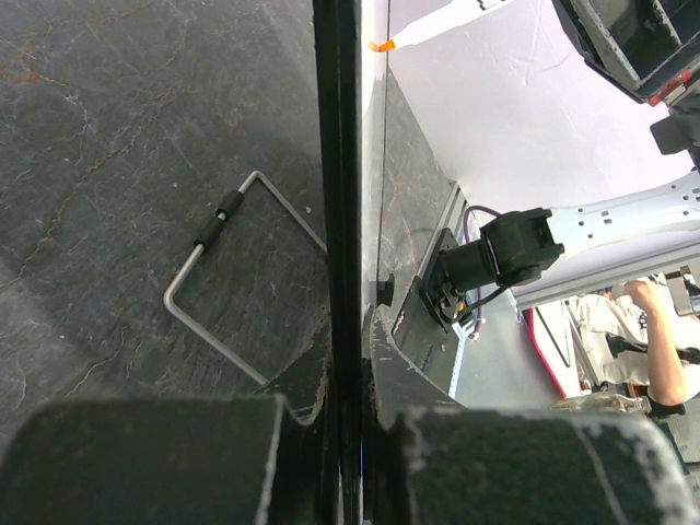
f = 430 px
Input: What's the depth of the marker in this frame (millimeters)?
Output: approx. 174 mm
Input: Tell me whether the marker is left or right of the end effector.
Output: right
